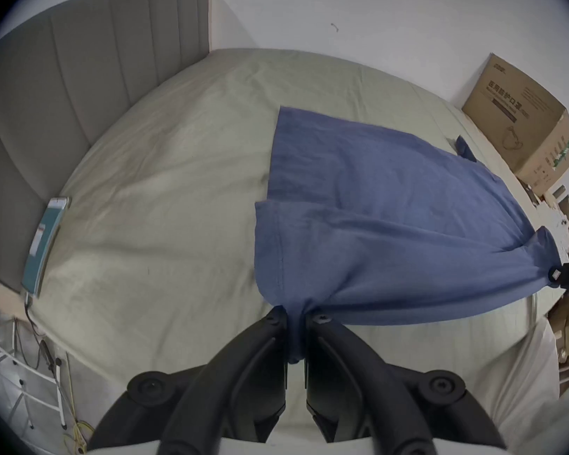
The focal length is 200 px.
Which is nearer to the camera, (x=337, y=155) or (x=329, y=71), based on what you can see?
(x=337, y=155)

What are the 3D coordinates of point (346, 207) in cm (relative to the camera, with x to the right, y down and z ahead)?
(7.1, -2.3, 22.0)

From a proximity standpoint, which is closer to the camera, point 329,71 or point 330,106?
point 330,106

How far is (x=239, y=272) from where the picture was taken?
17.8cm

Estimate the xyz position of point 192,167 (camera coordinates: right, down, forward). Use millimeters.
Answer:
(-123, -79, 241)

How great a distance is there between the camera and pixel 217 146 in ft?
0.872

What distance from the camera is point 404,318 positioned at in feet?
0.527

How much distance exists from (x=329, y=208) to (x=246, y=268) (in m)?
0.107

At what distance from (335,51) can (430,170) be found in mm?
858

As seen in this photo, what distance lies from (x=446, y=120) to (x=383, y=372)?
33.37 inches

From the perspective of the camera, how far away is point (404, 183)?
256mm

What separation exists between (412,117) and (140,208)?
2.097 ft

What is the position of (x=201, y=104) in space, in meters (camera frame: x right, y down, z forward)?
(-0.171, -0.249, 0.335)

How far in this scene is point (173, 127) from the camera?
28.9cm

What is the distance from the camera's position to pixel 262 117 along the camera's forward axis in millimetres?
318

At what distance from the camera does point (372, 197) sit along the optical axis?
0.757 ft

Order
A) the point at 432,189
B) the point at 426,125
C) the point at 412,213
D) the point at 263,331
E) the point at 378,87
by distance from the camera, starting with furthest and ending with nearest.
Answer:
1. the point at 378,87
2. the point at 426,125
3. the point at 432,189
4. the point at 412,213
5. the point at 263,331

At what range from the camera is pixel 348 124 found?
0.330 meters

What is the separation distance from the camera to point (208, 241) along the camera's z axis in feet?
0.625

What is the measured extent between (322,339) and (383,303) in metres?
0.115

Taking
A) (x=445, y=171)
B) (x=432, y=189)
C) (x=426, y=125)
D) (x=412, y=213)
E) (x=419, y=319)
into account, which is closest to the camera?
(x=419, y=319)

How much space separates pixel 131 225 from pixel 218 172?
12.5 centimetres

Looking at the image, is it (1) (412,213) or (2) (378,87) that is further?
(2) (378,87)
